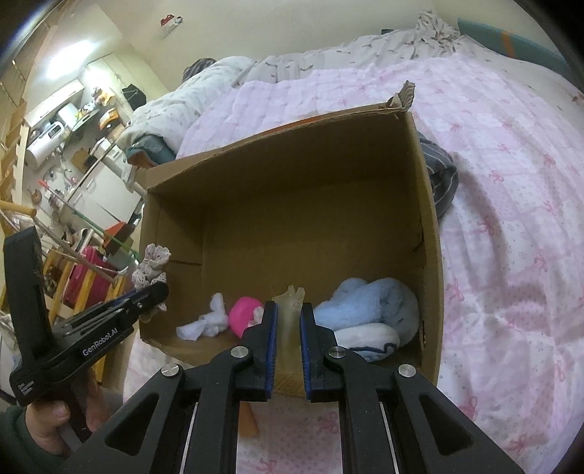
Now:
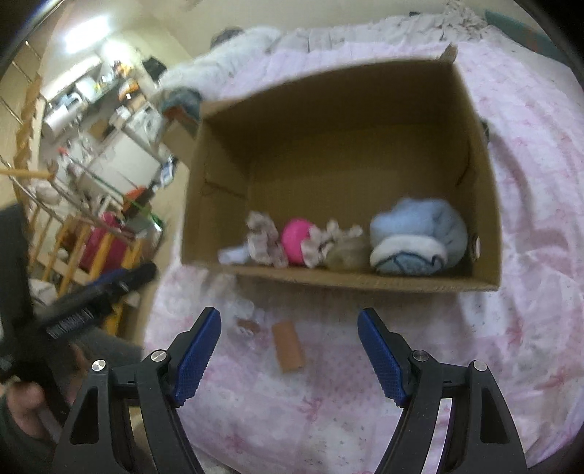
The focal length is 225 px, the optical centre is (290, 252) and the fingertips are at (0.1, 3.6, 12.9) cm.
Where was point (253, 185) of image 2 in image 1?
[208, 252]
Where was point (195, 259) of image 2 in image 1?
[152, 337]
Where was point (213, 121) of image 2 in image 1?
[159, 192]
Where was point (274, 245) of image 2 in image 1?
[225, 322]
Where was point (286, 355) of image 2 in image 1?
[242, 425]
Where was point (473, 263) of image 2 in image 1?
[421, 347]
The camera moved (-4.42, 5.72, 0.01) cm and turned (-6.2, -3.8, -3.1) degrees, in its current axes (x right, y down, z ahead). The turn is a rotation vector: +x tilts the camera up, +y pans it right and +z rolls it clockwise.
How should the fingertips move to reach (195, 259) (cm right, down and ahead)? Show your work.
In image 1: (152, 337)
Lens distortion: too large to triangulate
Estimated depth ≈ 23.8 cm
Right of the camera ≈ -10.6 cm
Down from the camera ≈ 0.7 cm
Offset = (right, down, depth) - fingertips = (-10.6, 0.7, 23.8) - (0.1, 3.6, 12.9) = (-10.7, -2.9, 10.9) cm
If I closed now, would that point be between the fingertips? no
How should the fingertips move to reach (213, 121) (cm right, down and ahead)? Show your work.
In image 1: (159, 192)
Lens distortion: too large to triangulate
Estimated depth ≈ 23.4 cm
Right of the camera ≈ -9.5 cm
Down from the camera ≈ -16.4 cm
Offset = (right, down, depth) - fingertips = (-9.5, -16.4, 23.4) - (0.1, 3.6, 12.9) = (-9.6, -20.0, 10.5) cm
If I closed now, would that point be between the fingertips? no
